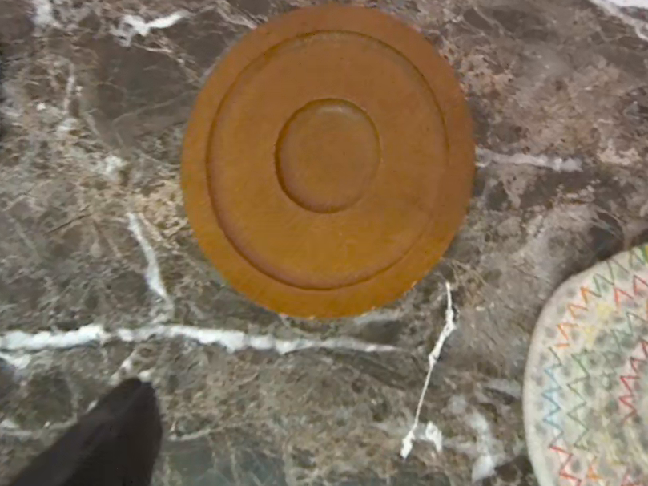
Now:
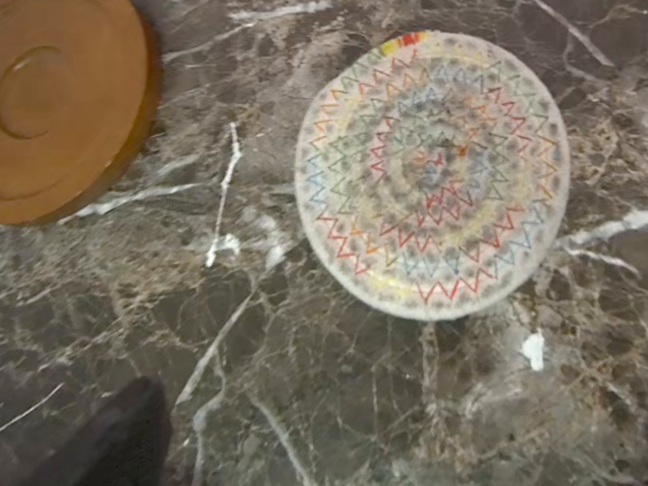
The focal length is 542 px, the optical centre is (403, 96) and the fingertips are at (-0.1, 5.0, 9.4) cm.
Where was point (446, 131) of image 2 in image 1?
out of view
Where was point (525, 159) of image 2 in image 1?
out of view
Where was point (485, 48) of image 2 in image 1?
out of view
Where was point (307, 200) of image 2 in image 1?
[539, 420]
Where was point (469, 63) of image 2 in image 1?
out of view
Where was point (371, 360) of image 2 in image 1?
out of view
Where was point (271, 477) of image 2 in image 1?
out of view
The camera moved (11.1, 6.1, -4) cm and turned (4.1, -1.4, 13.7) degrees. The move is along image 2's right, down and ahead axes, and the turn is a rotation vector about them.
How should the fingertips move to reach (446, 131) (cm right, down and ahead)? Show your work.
Match in image 1: out of view, so can't triangulate
Estimated depth ≈ 21.2 cm
Right of the camera = (x − centre x) × depth ÷ focal length = (446 − 403) × 21.2 ÷ 542 = 1.7 cm
Down from the camera = (y − centre y) × depth ÷ focal length = (131 − 96) × 21.2 ÷ 542 = 1.4 cm
From the fingertips = (right, down, depth) − fingertips = (1.7, 1.4, 21.2) − (-0.1, 5.0, 9.4) = (1.8, -3.6, 11.8) cm
If I closed now, would that point be between the fingertips? no
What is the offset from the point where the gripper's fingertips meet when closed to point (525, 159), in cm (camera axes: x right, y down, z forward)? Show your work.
Match in image 1: out of view, so can't triangulate
Estimated depth ≈ 20.5 cm
Right of the camera ≈ 4.6 cm
Down from the camera ≈ 2.2 cm
From the fingertips = (right, down, depth) − fingertips = (4.6, 2.2, 20.5) − (-0.1, 5.0, 9.4) = (4.7, -2.8, 11.1) cm
If I closed now, would that point be between the fingertips? no
